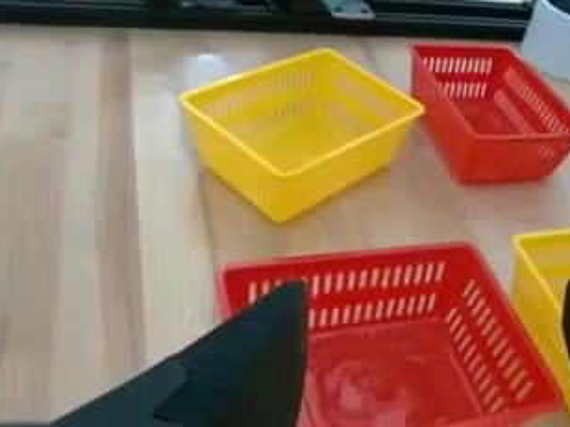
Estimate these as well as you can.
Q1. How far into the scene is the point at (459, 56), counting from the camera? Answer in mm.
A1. 551 millimeters

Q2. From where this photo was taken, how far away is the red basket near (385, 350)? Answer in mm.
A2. 349 millimeters

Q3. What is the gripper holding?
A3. Nothing that can be seen

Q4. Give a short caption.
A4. Red and yellow baskets on a wooden table

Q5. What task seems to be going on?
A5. Possibly handling or arranging plastic baskets

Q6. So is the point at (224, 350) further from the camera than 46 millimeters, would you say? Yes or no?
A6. Yes

